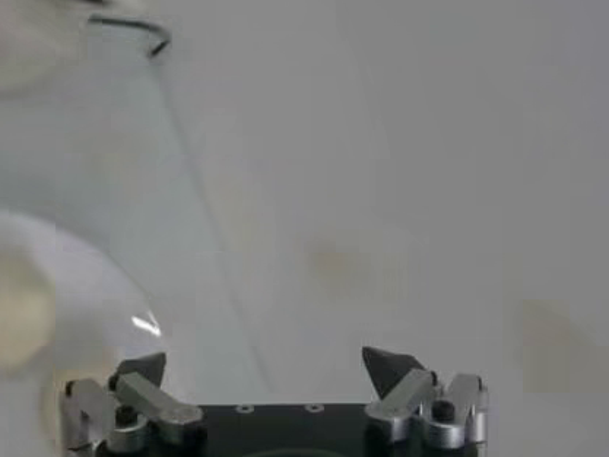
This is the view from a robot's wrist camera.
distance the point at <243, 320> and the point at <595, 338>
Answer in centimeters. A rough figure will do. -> 36 centimeters
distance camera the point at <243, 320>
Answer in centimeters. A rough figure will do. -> 59 centimeters
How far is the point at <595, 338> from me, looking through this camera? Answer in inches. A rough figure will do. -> 18 inches
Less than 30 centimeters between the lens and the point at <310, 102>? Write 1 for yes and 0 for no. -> 0
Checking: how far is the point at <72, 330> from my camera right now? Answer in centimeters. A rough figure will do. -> 37 centimeters
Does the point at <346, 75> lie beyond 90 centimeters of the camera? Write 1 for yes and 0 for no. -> 0
